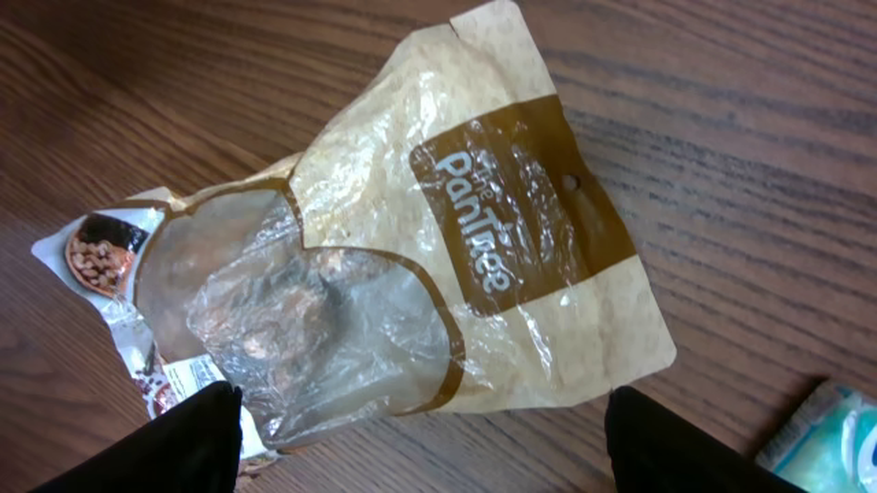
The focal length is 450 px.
Q1. Moving the teal packet at pixel (x=820, y=452) away from the photo's centre by pushing: which side is the pusher on, left or right? Format: JSON
A1. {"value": "left"}

Q2. From the point of view of a person staring straight into this camera, is the teal packet at pixel (x=820, y=452) toward their right or left? Format: JSON
A2. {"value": "left"}

